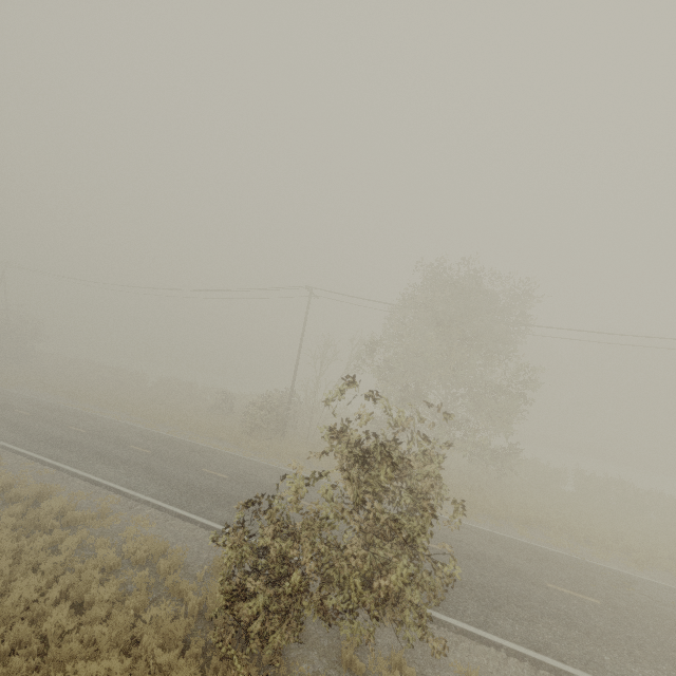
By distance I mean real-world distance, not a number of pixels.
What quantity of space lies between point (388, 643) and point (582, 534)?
1318 centimetres

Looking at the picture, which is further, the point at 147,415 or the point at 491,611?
the point at 147,415

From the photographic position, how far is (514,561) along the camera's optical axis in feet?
41.9

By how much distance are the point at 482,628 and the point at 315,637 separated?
4566 mm

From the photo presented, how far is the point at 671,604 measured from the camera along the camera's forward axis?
1157 centimetres

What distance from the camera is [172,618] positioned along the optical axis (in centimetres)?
809

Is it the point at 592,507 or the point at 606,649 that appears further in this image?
the point at 592,507

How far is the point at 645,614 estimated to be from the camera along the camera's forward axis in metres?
10.7

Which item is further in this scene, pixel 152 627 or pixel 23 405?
pixel 23 405

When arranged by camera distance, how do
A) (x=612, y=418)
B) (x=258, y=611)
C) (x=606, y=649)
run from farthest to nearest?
(x=612, y=418), (x=606, y=649), (x=258, y=611)

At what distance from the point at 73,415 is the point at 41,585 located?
1818cm

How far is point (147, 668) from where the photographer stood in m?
6.62

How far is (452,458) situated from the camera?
93.4 ft

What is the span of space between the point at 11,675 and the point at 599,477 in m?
31.4

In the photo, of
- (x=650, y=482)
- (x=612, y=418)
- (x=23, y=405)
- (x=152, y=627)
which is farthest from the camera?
(x=612, y=418)

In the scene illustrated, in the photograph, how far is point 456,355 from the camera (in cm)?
2078
